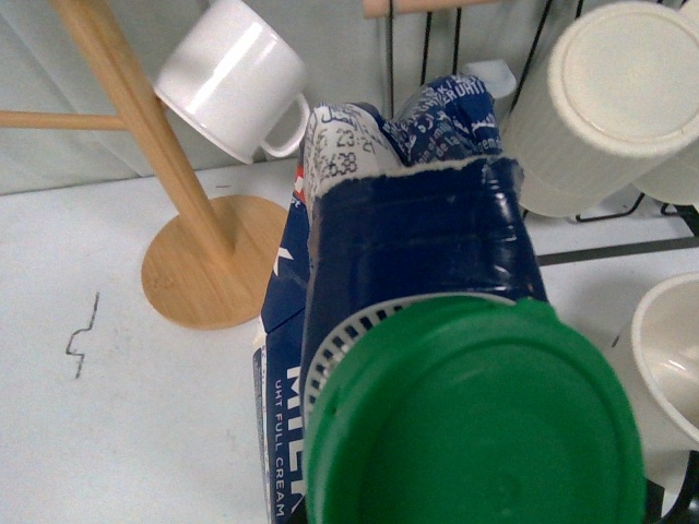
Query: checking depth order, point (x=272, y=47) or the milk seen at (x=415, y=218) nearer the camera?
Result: milk seen at (x=415, y=218)
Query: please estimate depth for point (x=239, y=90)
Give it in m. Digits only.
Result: 0.230
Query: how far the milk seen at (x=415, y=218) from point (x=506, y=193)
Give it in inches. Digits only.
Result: 0.5
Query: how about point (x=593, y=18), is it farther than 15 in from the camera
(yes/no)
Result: no
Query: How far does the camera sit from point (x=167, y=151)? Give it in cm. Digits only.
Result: 24.9
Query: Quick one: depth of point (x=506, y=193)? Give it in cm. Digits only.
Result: 6.2
